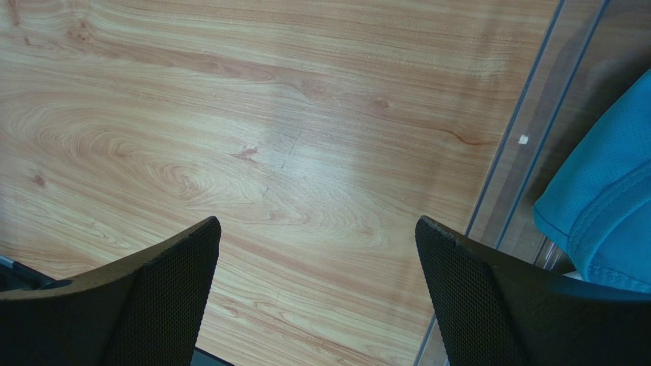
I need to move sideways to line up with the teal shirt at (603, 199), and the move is 5.2 inches right.
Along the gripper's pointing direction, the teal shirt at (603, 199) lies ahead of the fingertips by 0.3 inches.
